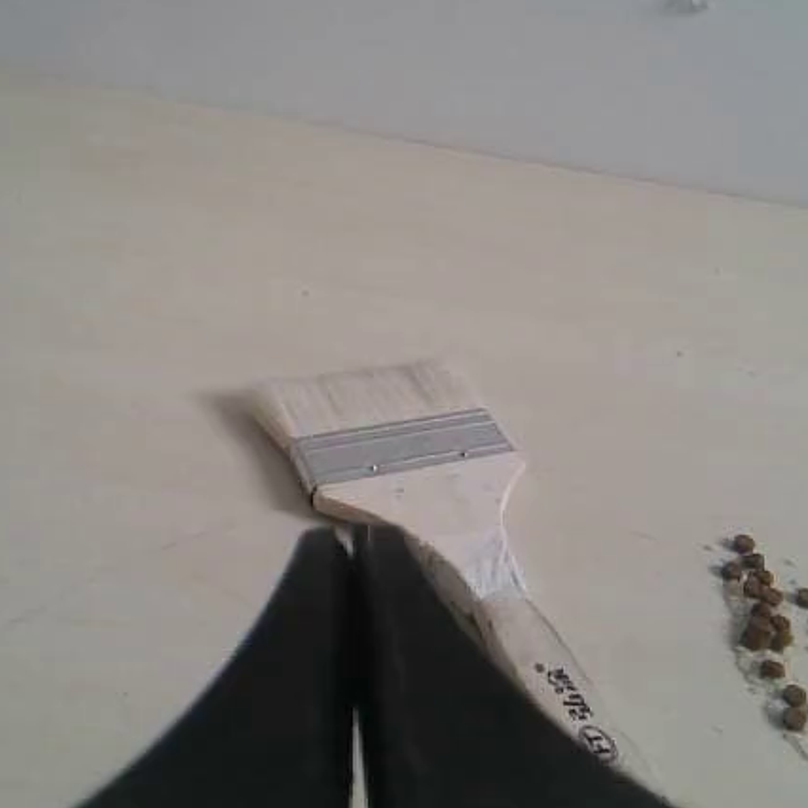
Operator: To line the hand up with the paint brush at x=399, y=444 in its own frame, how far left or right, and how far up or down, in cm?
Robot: To center the paint brush at x=399, y=444 on the tool axis, the gripper moves 2.4 centimeters right and 10.9 centimeters down.
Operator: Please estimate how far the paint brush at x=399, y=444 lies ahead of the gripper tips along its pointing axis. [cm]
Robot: About 26.2 centimeters.
